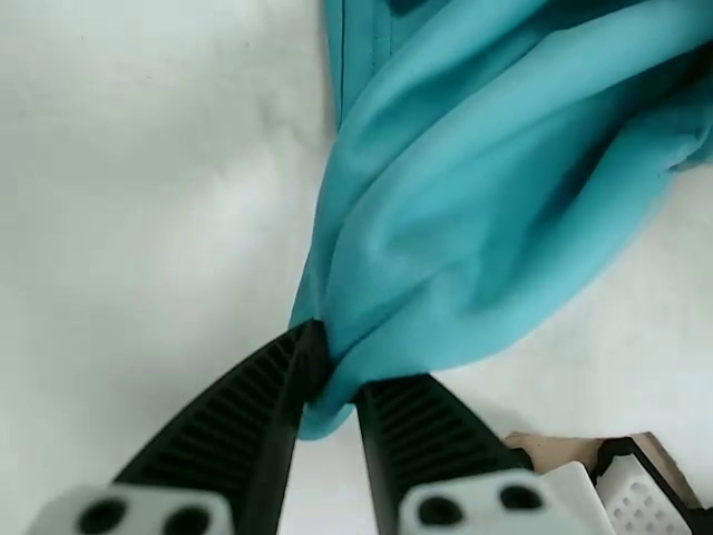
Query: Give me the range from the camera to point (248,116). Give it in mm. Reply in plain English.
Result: The distance from the camera to point (248,116) is 220 mm.
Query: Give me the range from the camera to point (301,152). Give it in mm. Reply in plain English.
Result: The distance from the camera to point (301,152) is 223 mm.
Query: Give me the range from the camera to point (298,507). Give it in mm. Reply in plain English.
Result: The distance from the camera to point (298,507) is 286 mm.
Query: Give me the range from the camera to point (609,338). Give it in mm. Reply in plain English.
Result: The distance from the camera to point (609,338) is 239 mm.
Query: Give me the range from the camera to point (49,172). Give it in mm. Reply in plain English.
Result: The distance from the camera to point (49,172) is 235 mm.
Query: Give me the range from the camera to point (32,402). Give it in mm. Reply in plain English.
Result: The distance from the camera to point (32,402) is 278 mm.
